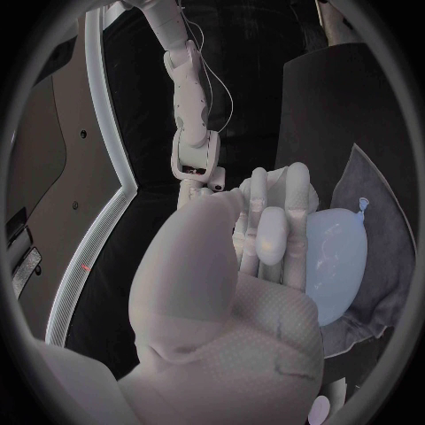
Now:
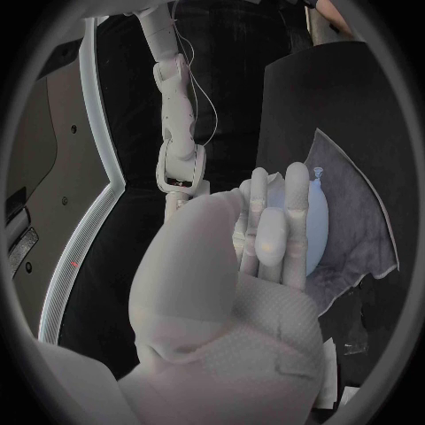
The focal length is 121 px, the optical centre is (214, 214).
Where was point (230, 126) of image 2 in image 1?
[245, 128]
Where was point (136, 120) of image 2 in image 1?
[147, 124]
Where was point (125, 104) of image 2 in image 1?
[135, 108]
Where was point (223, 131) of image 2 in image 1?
[236, 133]
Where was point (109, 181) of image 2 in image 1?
[120, 185]
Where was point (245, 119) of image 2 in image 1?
[261, 122]
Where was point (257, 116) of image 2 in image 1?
[273, 118]
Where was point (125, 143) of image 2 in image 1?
[136, 147]
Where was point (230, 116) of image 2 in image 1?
[245, 118]
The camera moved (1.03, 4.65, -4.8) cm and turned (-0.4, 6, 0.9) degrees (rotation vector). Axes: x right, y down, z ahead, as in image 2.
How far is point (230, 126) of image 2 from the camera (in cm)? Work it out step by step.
In image 1: (245, 128)
Lens distortion: too large to triangulate
Depth ≈ 101.6 cm
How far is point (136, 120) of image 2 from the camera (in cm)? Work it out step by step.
In image 1: (147, 124)
Lens distortion: too large to triangulate
Depth ≈ 96.8 cm
